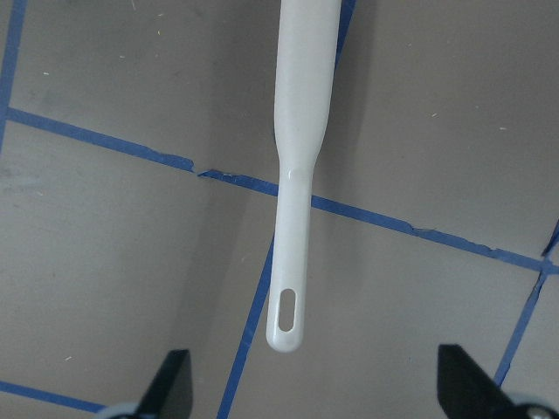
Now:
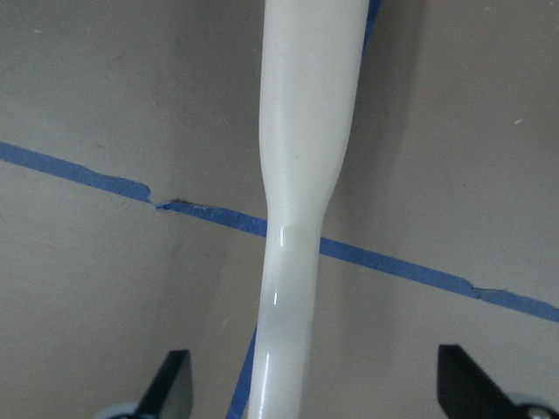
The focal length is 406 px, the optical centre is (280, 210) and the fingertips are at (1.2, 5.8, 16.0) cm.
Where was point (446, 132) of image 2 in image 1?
[389, 122]
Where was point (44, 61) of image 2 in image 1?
[125, 76]
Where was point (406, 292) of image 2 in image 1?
[368, 233]
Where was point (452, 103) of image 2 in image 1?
[392, 103]
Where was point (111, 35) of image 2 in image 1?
[171, 59]
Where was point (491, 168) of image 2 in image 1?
[419, 146]
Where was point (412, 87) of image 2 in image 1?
[366, 93]
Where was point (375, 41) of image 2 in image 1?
[342, 64]
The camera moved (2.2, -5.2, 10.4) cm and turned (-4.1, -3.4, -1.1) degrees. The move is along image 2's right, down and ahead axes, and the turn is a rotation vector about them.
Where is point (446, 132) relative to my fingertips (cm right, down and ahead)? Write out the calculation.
Match in image 1: (389, 122)
Lens distortion: small
With the camera's turn undone = (389, 122) rotated by (4.1, 3.4, 1.1) degrees = (420, 92)
Parallax in y = 92 - 132 = -40 px
Pixels from centre = 92 - 210 = -118 px
Depth = (focal length · move down - pixels from centre · move ahead) / parallax = (406 · (-5.2) - (-118) · 10.4) / (-40) = (-2111.2 - (-1227.2)) / (-40) = -884 / (-40) = 22.1 cm
Right of the camera = (x - centre x) · depth / focal length = (446 - 280) · 22.1 / 406 = 9.0 cm
Down from the camera = (y - centre y) · depth / focal length = (132 - 210) · 22.1 / 406 = -4.2 cm
From the fingertips = (right, down, depth) - fingertips = (9.0, -4.2, 22.1) - (1.2, 5.8, 16.0) = (7.8, -10.0, 6.1) cm
Between the fingers? no
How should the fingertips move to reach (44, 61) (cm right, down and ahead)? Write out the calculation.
Match in image 1: (125, 76)
Lens distortion: small
With the camera's turn undone = (125, 76) rotated by (4.1, 3.4, 1.1) degrees = (151, 43)
Parallax in x = 151 - 44 = 107 px
Pixels from centre = 151 - 280 = -129 px
Depth = (focal length · move right - pixels from centre · move ahead) / parallax = (406 · 2.2 - (-129) · 10.4) / 107 = (893.2 - (-1341.6)) / 107 = 2234.8 / 107 = 20.9 cm
Right of the camera = (x - centre x) · depth / focal length = (44 - 280) · 20.9 / 406 = -12.1 cm
Down from the camera = (y - centre y) · depth / focal length = (61 - 210) · 20.9 / 406 = -7.7 cm
From the fingertips = (right, down, depth) - fingertips = (-12.1, -7.7, 20.9) - (1.2, 5.8, 16.0) = (-13.3, -13.5, 4.9) cm
Between the fingers? no
